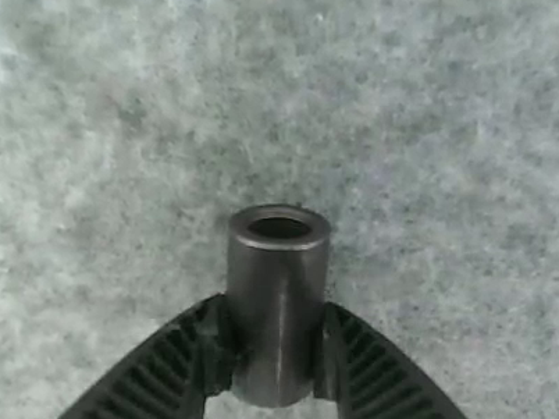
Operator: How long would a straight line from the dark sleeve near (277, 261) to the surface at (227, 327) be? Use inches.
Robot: about 0.8 in
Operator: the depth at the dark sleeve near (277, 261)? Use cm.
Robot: about 11.1 cm
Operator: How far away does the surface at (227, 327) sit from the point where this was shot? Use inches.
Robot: about 4.8 in
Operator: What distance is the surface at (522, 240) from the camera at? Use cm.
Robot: about 13.1 cm
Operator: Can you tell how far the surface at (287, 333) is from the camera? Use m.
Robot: about 0.117 m
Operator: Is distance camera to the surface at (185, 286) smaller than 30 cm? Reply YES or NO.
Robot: YES
